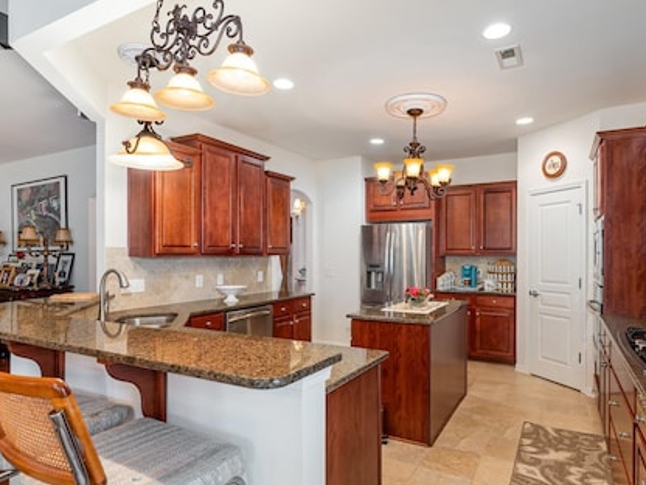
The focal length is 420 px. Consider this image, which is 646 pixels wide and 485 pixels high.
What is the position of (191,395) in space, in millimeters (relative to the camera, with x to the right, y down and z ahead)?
(-456, 539, 1506)

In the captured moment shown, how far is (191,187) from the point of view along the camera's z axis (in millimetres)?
3816

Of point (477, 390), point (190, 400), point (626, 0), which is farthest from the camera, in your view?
point (477, 390)

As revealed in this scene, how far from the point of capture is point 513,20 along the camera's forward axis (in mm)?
2390

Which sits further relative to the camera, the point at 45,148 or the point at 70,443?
the point at 45,148

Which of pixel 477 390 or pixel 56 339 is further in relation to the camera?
pixel 477 390

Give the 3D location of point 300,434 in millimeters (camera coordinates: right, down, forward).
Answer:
(-63, 569, 1242)

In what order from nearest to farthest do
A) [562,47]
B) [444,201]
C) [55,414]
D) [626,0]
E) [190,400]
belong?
[55,414] < [190,400] < [626,0] < [562,47] < [444,201]

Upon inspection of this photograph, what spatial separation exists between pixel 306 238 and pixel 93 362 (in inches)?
178

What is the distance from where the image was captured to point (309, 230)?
6.20 metres

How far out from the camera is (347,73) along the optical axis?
316 cm

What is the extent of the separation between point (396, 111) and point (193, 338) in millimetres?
2754

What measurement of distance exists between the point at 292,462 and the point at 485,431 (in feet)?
7.74

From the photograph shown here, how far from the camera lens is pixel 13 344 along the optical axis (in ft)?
6.31

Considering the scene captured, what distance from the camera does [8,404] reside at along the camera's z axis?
1021mm

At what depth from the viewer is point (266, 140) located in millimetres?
5134

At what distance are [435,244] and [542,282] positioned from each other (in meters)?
1.48

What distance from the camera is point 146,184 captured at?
141 inches

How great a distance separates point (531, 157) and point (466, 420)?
2917 millimetres

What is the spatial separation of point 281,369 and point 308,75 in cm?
261

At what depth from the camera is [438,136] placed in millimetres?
4715

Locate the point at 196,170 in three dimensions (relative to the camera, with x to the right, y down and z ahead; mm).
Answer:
(-1112, -640, 3867)

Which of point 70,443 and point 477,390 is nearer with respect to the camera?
point 70,443
